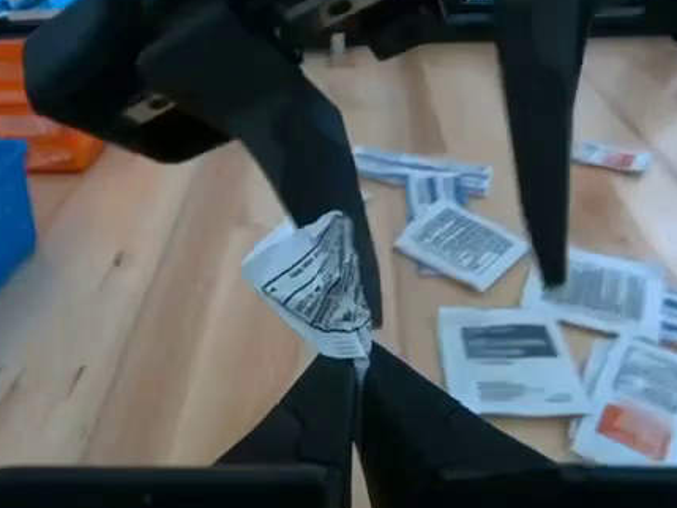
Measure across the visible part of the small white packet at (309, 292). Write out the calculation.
Physical size ≈ 2.0 cm
Edges: (266, 301), (359, 283)
Size in the image = √((359 − 266)² + (301 − 283)²) = 95 px
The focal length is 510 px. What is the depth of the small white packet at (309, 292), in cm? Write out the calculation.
Depth = focal length × physical size ÷ size in the image = 510 × 2.0 ÷ 95 = 10.7 cm
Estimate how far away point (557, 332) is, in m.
0.223
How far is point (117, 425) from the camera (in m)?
0.204
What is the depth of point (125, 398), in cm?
21.4
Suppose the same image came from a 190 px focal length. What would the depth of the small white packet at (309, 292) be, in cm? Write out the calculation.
Depth = focal length × physical size ÷ size in the image = 190 × 2.0 ÷ 95 = 4.0 cm
